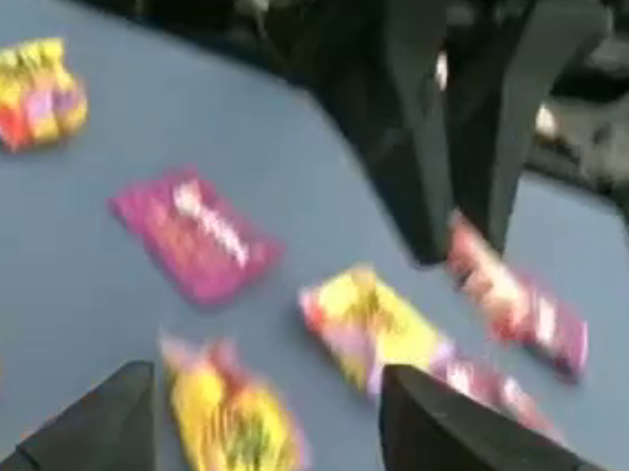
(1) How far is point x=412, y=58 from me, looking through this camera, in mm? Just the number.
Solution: 209
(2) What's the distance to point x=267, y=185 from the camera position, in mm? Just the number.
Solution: 473
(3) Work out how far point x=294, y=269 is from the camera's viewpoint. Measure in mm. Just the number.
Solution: 429
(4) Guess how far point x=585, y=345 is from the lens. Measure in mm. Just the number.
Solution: 543
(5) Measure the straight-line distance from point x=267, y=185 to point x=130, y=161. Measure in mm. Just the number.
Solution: 97
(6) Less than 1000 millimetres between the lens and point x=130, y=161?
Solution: yes
